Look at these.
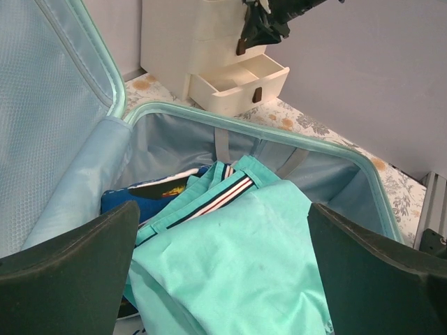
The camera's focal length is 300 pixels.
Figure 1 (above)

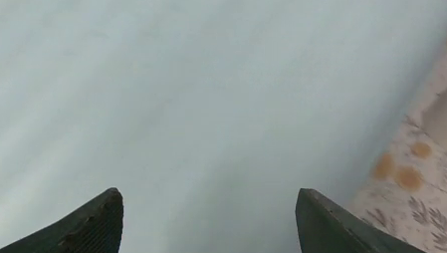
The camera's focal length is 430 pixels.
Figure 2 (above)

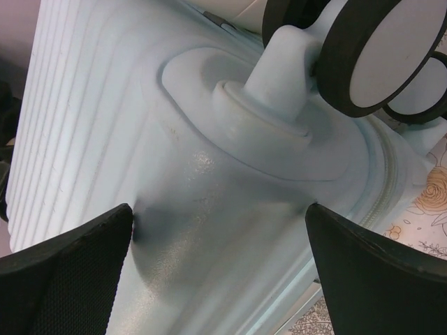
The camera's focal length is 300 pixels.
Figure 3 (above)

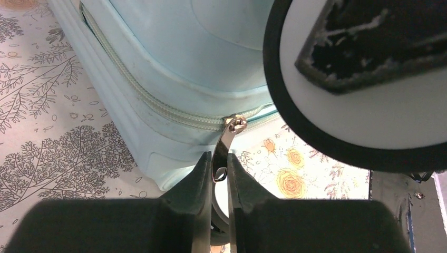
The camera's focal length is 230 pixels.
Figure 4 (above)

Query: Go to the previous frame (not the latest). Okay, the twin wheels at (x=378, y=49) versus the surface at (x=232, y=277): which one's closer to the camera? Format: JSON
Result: {"value": "twin wheels at (x=378, y=49)"}
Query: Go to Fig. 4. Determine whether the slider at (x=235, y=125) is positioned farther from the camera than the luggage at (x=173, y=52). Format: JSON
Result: {"value": true}
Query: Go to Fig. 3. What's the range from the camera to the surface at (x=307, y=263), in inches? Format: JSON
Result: {"value_in": 6.0}
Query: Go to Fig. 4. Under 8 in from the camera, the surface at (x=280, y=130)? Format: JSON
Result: {"value": false}
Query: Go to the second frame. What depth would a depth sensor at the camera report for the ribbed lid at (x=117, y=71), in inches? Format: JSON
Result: {"value_in": 10.7}
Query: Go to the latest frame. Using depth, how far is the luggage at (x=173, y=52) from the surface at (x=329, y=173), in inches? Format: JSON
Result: {"value_in": 11.2}
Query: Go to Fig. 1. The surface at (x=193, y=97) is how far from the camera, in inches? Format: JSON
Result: {"value_in": 27.4}
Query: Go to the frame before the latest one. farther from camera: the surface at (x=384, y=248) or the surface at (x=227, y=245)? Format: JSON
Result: {"value": "surface at (x=227, y=245)"}
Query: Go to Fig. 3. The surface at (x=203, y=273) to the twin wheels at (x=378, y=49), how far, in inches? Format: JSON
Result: {"value_in": 4.7}
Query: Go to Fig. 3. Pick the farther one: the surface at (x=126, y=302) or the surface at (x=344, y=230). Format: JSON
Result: {"value": "surface at (x=126, y=302)"}
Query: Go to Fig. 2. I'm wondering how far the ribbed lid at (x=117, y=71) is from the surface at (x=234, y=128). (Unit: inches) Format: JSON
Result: {"value_in": 3.3}
